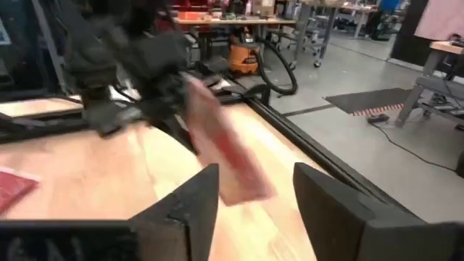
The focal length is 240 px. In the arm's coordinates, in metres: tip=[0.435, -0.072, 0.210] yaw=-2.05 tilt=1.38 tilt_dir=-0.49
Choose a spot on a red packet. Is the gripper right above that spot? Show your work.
Red packet: at (18, 183)
Where the gripper would land: below the picture
Offset right in the picture ~ -0.317 m
Offset up in the picture ~ 0.170 m
Picture right, in the arm's axes = (cos(yaw), sin(yaw)) = (cos(-2.05), sin(-2.05)) = (-0.461, -0.887)
Picture up, in the arm's axes = (-sin(yaw), cos(yaw)) = (0.887, -0.461)
Move = offset right * picture right + offset up * picture up = -0.317 * (-0.461, -0.887) + 0.170 * (0.887, -0.461) = (0.297, 0.203) m
New position = tip + move = (0.435, -0.072) + (0.297, 0.203) = (0.732, 0.131) m
Length of the move = sqrt(0.297**2 + 0.203**2) = 0.360 m
Lined up (within 0.02 m)? 0.360 >= 0.02, so no
